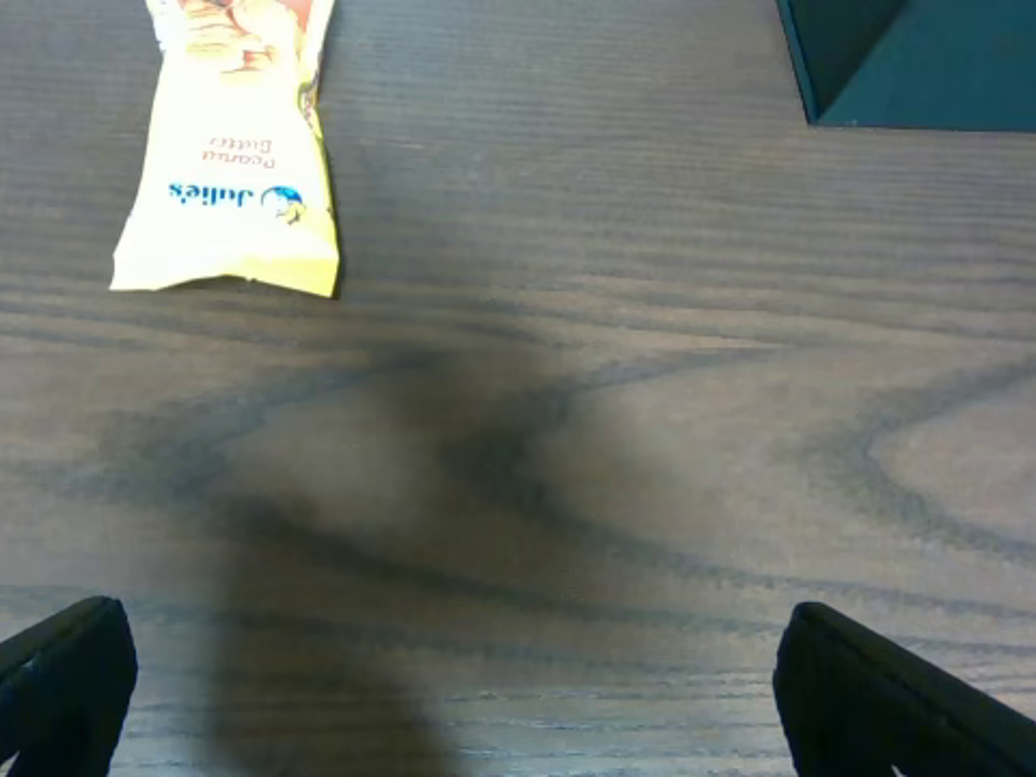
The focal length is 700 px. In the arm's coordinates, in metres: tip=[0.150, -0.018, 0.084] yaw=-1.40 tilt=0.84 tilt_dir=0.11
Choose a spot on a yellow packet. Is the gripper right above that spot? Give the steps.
Yellow packet: pixel (232, 216)
Spot straight below the gripper: (418, 653)
Offset right in the image ≈ -0.059 m
Offset up in the image ≈ 0.120 m
Image right, in the arm's axes = (cos(yaw), sin(yaw)) = (cos(-1.40), sin(-1.40)) = (0.170, -0.985)
Image up, in the arm's axes = (-sin(yaw), cos(yaw)) = (0.985, 0.170)
Move = offset right × image right + offset up × image up = -0.059 × (0.170, -0.985) + 0.120 × (0.985, 0.170) = (0.108, 0.079) m
Target = tip + move = (0.150, -0.018) + (0.108, 0.079) = (0.258, 0.061) m
Length of the move = √(0.108² + 0.079²) = 0.134 m
Lined up (within 0.02 m)? 0.134 ≥ 0.02, so no
